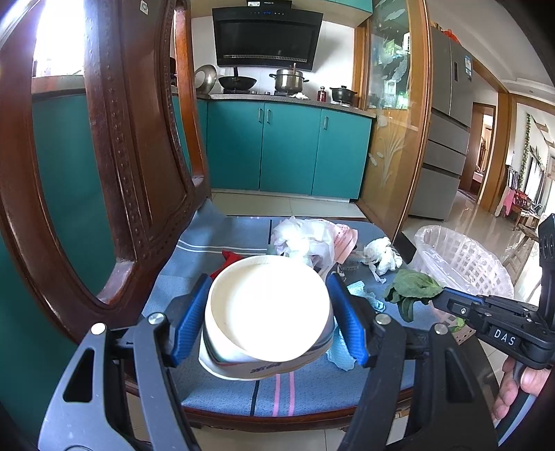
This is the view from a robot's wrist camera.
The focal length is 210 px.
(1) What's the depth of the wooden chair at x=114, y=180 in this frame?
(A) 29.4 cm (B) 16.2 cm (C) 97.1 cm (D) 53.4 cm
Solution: B
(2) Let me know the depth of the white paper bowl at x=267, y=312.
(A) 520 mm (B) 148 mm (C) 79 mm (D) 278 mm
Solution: C
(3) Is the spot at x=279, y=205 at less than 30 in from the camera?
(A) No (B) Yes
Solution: A
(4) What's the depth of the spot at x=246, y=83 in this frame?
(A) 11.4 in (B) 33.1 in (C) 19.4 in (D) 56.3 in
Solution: D
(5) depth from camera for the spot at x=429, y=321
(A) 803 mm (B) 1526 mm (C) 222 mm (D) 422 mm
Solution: C
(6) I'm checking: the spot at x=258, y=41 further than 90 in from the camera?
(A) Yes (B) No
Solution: B
